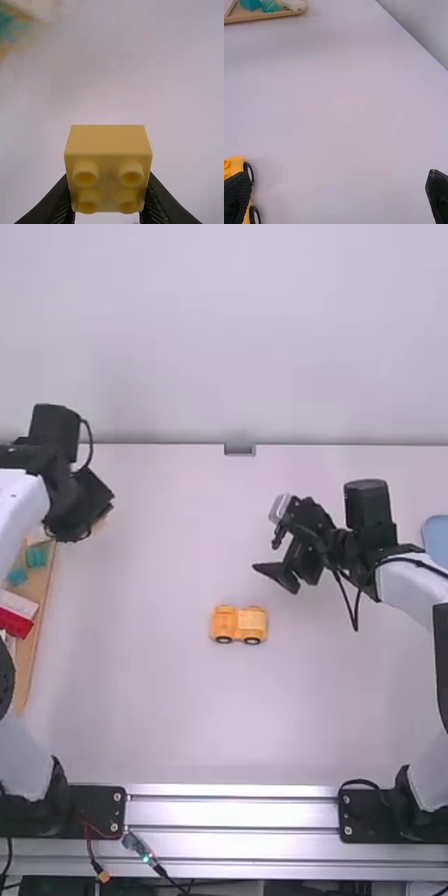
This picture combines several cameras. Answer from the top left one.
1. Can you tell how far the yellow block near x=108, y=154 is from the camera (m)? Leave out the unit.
0.064
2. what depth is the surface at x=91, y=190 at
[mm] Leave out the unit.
72
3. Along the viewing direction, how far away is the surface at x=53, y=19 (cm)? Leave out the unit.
20.6
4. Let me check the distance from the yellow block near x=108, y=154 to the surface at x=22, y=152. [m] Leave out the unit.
0.203
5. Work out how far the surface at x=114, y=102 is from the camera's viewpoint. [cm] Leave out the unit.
25.0
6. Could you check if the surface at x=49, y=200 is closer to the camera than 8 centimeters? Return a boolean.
true
